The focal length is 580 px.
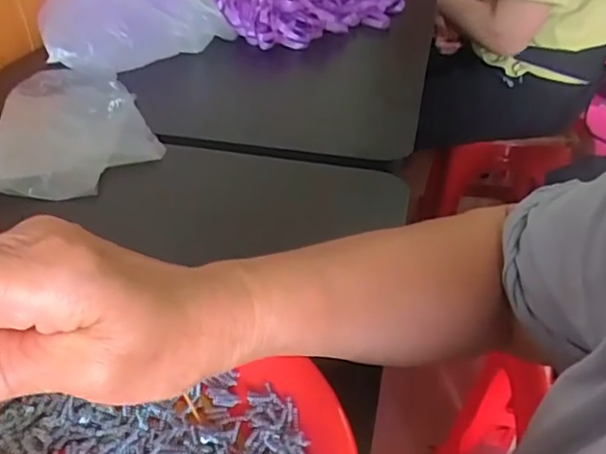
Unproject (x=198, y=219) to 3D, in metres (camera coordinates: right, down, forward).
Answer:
(-0.112, -0.008, 0.626)

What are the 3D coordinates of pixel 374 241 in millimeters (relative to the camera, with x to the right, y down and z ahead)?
(42, 9, 342)

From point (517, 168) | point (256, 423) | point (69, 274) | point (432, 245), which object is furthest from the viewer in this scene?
point (517, 168)

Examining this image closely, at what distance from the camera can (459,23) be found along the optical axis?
1192mm

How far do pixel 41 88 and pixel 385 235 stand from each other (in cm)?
43.5

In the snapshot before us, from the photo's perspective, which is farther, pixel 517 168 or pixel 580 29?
pixel 517 168

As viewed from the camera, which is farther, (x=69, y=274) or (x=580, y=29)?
(x=580, y=29)

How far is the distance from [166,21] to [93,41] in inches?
3.81

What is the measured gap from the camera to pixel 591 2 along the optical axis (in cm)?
112.3

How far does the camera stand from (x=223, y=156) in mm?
547

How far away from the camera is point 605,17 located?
1.190m

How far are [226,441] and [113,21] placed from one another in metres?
0.527

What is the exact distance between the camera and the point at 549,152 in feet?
4.237

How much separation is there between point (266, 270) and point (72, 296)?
0.096m

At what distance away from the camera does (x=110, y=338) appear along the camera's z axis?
7.48 inches

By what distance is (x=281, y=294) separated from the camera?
0.255 meters

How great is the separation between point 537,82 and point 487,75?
0.316 feet

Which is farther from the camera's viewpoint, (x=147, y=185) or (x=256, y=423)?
(x=147, y=185)

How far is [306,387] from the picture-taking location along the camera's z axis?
0.300 m

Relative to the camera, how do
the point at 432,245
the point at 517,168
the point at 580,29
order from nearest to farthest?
the point at 432,245, the point at 580,29, the point at 517,168

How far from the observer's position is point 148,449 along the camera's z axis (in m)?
0.280

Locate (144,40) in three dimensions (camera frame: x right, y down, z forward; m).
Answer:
(-0.180, -0.211, 0.656)

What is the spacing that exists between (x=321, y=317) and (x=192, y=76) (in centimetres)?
50.0
